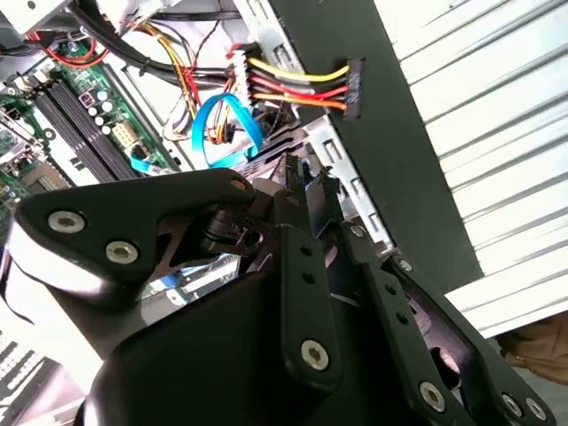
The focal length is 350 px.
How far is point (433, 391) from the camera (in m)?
0.068
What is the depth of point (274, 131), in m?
0.293
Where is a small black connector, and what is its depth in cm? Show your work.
Location: (353, 93)
Opposite edges: (351, 119), (356, 57)
Size in pixels = √((356 - 351)² + (119 - 57)²) = 62 px
Real size ≈ 2.4 cm
Depth = focal length × real size / size in pixels = 350 × 2.4 / 62 = 13.5 cm
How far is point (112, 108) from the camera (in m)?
0.311
